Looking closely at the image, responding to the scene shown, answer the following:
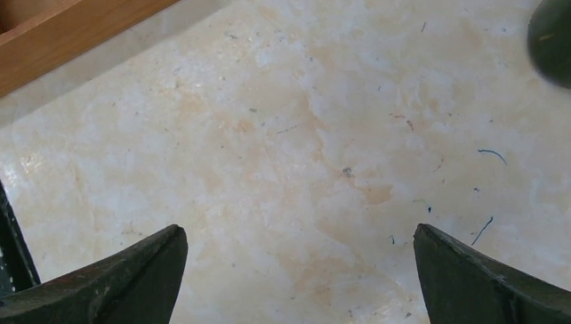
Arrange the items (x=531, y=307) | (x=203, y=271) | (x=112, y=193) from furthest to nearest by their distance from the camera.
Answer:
(x=112, y=193), (x=203, y=271), (x=531, y=307)

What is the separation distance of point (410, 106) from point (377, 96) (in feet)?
0.082

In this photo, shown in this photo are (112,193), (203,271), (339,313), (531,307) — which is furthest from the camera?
(112,193)

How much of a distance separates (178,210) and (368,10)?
0.689 ft

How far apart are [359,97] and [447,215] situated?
0.106 meters

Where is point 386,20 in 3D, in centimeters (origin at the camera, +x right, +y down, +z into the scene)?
(7.5, -10.4, 28.5)

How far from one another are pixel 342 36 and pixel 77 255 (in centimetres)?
27.2

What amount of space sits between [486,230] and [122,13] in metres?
0.313

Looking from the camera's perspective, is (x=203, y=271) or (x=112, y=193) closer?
(x=203, y=271)

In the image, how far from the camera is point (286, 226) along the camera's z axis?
11.26 inches

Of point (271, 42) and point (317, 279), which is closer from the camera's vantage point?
point (317, 279)

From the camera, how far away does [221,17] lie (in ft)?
1.019

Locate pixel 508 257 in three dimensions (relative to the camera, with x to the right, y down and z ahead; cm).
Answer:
(15.5, 6.6, 25.4)

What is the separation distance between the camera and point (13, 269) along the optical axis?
1.073 feet

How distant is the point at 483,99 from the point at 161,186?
25.0 centimetres

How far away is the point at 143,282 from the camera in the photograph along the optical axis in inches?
4.30

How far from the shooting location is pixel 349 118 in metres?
0.284

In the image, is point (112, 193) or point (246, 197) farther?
point (112, 193)

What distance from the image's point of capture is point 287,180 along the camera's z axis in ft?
0.948

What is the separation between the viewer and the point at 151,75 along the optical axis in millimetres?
318

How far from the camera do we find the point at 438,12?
0.278 m

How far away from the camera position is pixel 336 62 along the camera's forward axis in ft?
0.950

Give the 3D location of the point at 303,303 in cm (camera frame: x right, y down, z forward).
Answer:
(1.4, 10.4, 27.8)
